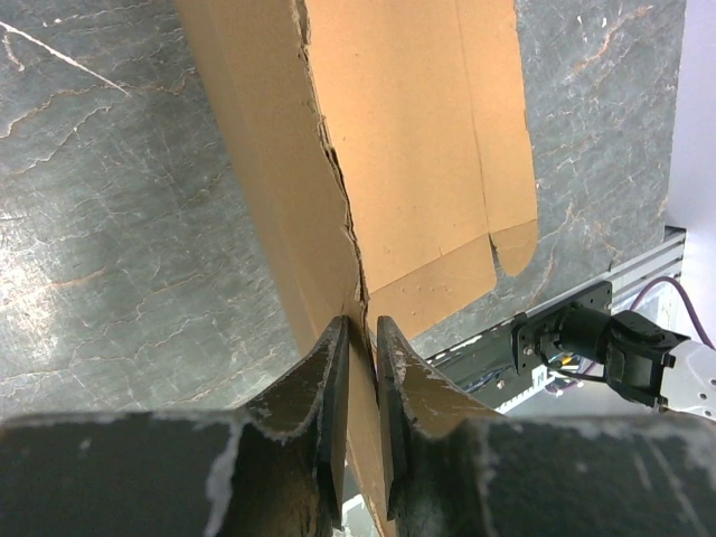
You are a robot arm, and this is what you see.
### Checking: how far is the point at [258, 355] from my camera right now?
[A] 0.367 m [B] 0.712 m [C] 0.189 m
A

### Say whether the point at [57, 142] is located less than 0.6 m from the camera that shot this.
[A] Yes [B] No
A

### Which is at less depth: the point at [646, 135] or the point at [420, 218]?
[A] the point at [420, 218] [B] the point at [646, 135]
A

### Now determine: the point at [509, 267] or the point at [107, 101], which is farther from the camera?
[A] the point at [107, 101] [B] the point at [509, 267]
B

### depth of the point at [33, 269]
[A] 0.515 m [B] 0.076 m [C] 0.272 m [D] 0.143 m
C

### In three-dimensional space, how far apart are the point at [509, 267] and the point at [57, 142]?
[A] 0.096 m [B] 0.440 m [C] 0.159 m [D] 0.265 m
B

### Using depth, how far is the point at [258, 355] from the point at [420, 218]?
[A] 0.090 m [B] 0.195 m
B

